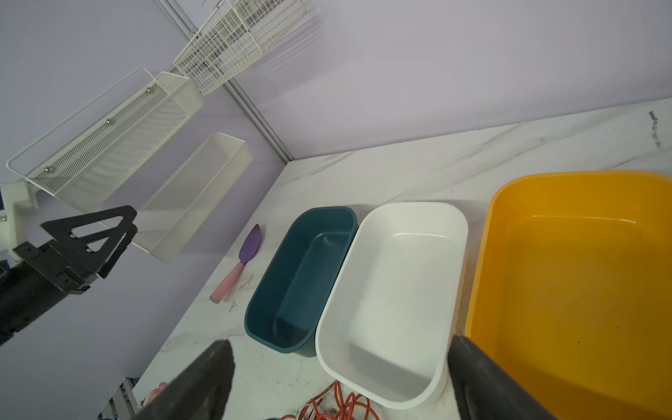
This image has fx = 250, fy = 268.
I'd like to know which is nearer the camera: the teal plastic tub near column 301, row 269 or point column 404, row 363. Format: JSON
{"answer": "point column 404, row 363"}
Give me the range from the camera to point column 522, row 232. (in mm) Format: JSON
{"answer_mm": 333}
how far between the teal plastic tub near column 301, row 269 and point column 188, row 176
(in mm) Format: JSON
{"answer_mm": 411}
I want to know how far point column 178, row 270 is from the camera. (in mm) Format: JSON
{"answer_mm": 694}
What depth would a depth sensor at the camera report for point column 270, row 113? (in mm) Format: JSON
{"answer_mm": 814}
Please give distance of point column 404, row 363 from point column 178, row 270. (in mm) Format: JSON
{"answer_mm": 638}
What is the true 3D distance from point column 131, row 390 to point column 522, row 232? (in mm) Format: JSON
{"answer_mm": 838}
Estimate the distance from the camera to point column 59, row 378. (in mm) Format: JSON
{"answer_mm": 537}
